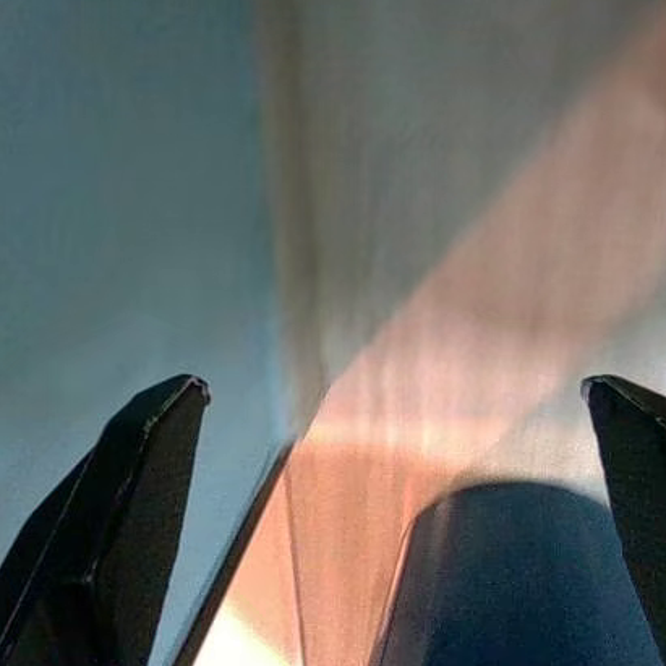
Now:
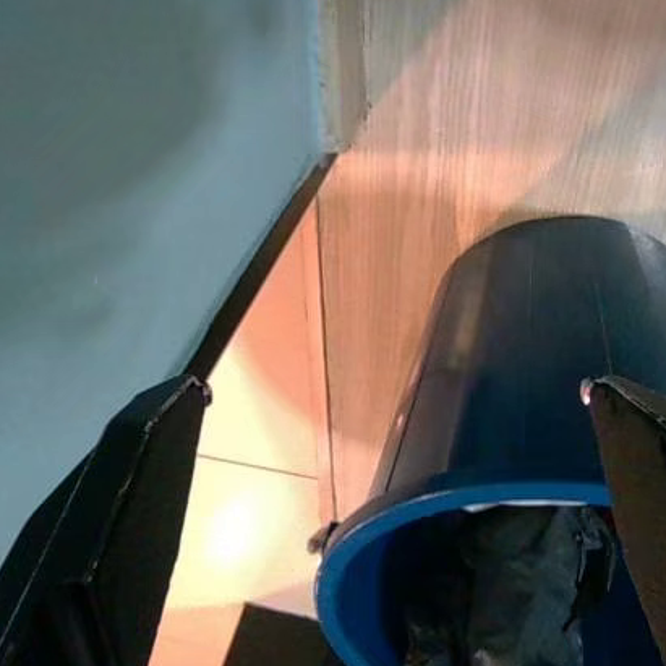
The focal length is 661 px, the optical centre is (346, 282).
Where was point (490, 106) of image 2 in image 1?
[437, 388]
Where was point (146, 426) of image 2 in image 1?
on the gripper
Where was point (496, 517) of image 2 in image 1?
out of view
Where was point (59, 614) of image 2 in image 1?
on the gripper
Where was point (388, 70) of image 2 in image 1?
[345, 356]
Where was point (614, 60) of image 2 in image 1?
[543, 355]
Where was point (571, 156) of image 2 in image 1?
[514, 431]
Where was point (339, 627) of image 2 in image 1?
out of view
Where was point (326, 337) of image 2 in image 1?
[299, 581]
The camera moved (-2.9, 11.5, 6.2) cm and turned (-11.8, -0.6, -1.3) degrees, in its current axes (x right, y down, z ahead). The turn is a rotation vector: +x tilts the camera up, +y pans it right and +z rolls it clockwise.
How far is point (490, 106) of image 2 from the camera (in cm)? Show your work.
Match in image 1: (437, 388)
Lens distortion: small
With the camera's turn undone = (437, 388) rotated by (11.8, 0.6, 1.3) degrees = (442, 253)
Disparity in y = 253 - 106 = 147 px
Pixels from centre = 253 - 282 = -29 px
Depth = (focal length · move down - pixels from centre · move ahead) / disparity = (661 · 11.5 - (-29) · 6.2) / 147 = (7601.5 - (-179.8)) / 147 = 7781.3 / 147 = 52.9 cm
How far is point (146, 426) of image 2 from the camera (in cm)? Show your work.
Match in image 1: it moves with the camera, so can't triangulate
Depth by eye ≈ 8.9 cm
